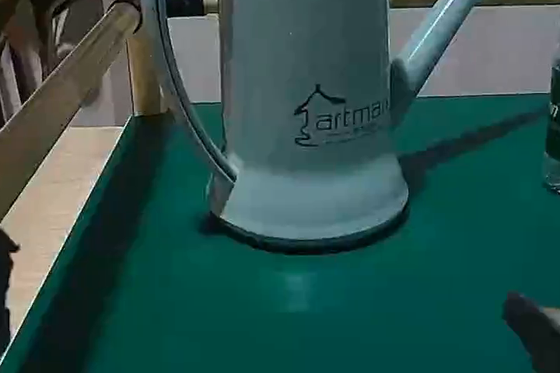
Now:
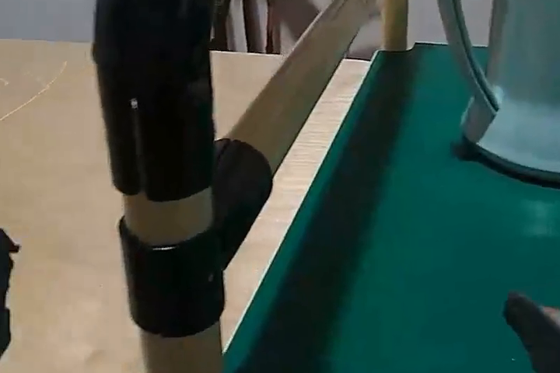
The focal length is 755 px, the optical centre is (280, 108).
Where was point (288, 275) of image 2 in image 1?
out of view
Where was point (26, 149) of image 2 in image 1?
out of view
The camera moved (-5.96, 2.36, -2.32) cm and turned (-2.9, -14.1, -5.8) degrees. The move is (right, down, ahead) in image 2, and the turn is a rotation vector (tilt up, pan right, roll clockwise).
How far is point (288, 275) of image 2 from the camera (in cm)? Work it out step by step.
Match in image 1: out of view, so can't triangulate
Estimated depth: about 41.5 cm
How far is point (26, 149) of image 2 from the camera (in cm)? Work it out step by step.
Match in image 1: out of view, so can't triangulate
Estimated depth: about 64.0 cm
